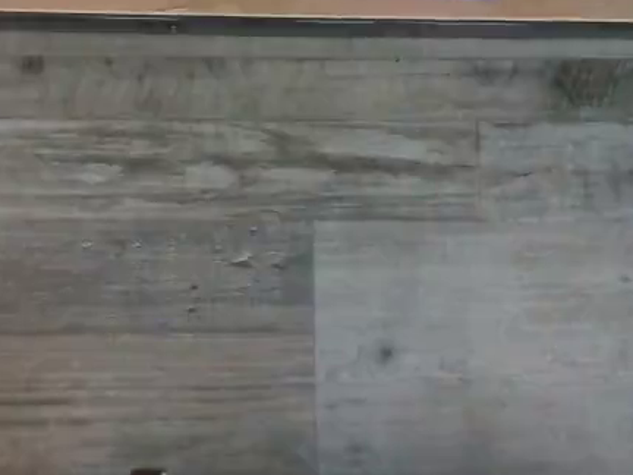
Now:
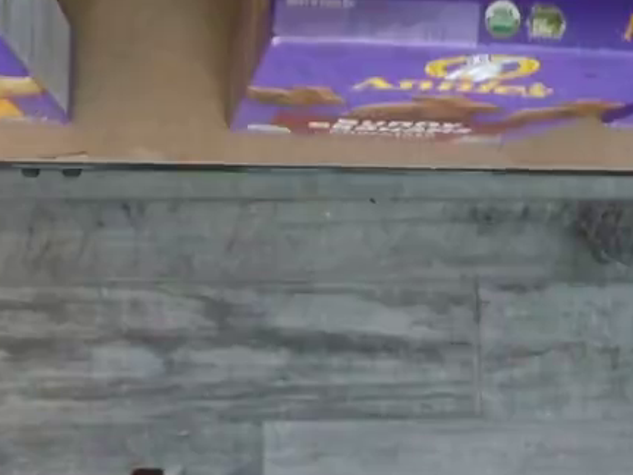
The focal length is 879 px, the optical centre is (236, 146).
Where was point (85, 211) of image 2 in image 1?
[180, 66]
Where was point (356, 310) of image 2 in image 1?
[384, 141]
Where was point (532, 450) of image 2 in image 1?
[520, 247]
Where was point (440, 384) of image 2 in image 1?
[448, 196]
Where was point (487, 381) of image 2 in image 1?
[485, 195]
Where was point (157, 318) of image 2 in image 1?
[234, 145]
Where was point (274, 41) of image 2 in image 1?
out of view
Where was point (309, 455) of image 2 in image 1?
[349, 246]
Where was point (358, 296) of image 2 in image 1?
[385, 131]
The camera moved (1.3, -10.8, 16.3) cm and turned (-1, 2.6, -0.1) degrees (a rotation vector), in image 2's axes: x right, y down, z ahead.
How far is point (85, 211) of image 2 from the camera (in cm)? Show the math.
Match in image 1: (180, 66)
Lens distortion: small
Without the rotation = (180, 66) rotated by (1, -2.6, 0.1) degrees = (140, 50)
Parallax in y = 50 - 211 = -161 px
Pixels from centre = 50 - 146 = -96 px
Depth = (focal length * move down - pixels from centre * move ahead) / parallax = (879 * (-10.8) - (-96) * 16.3) / (-161) = (-9493.2 - (-1564.8)) / (-161) = -7928.4 / (-161) = 49.2 cm
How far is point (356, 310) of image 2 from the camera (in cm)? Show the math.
Match in image 1: (384, 141)
Lens distortion: small
Without the rotation = (384, 141) rotated by (1, -2.6, 0.1) degrees = (343, 126)
Parallax in y = 126 - 310 = -184 px
Pixels from centre = 126 - 146 = -20 px
Depth = (focal length * move down - pixels from centre * move ahead) / parallax = (879 * (-10.8) - (-20) * 16.3) / (-184) = (-9493.2 - (-326)) / (-184) = -9167.2 / (-184) = 49.8 cm
